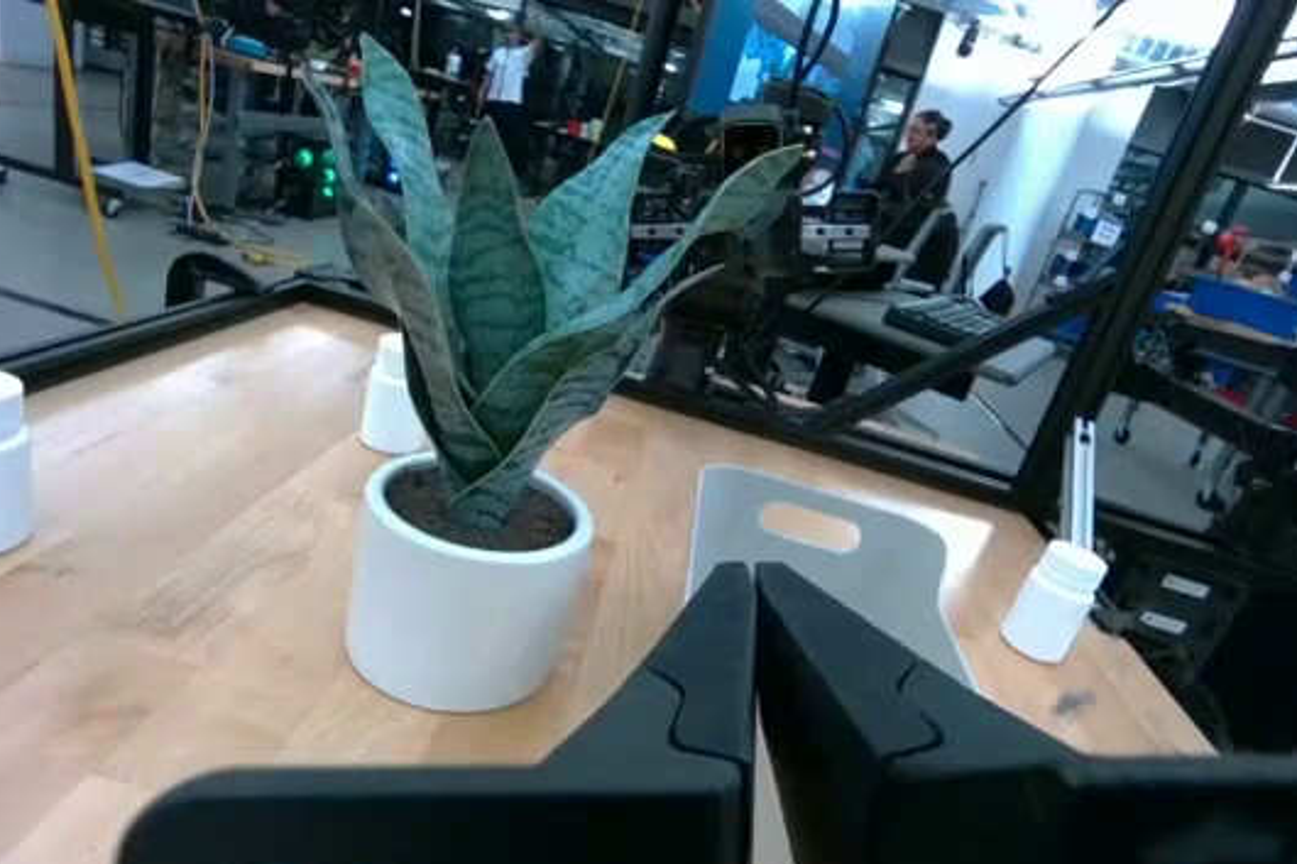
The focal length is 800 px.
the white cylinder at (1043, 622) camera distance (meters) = 0.496
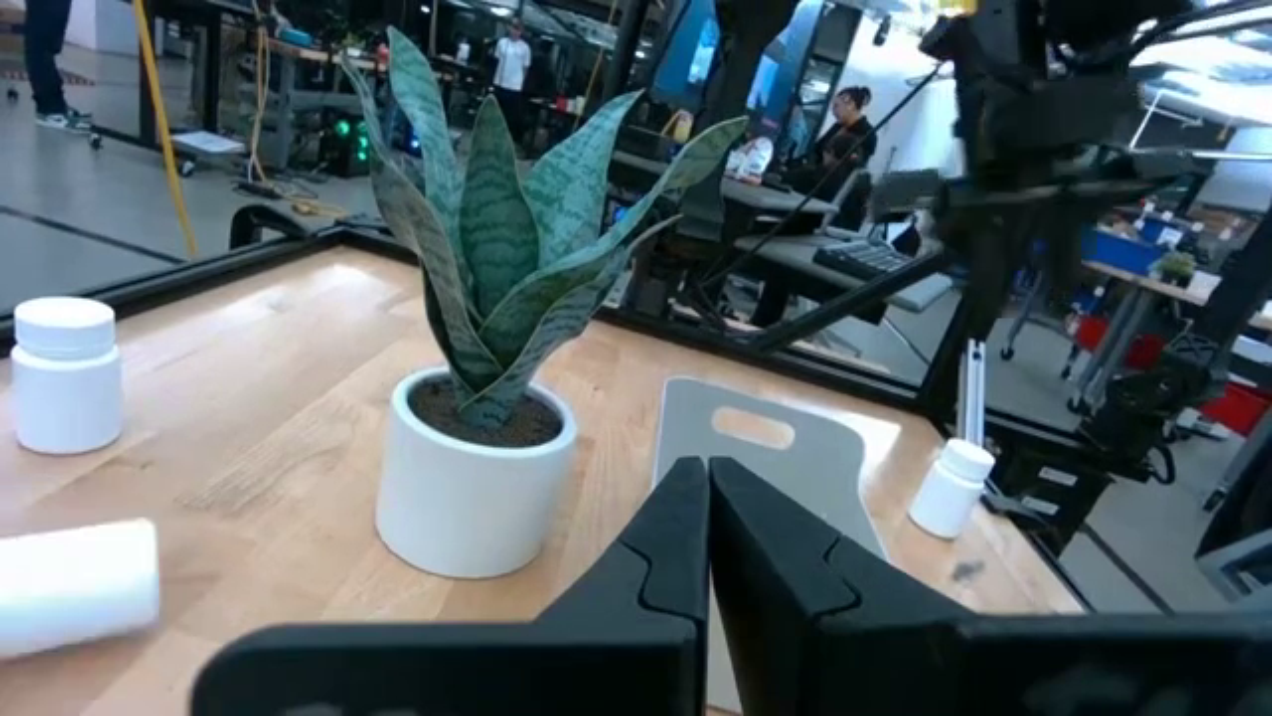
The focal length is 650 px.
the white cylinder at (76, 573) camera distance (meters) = 0.229
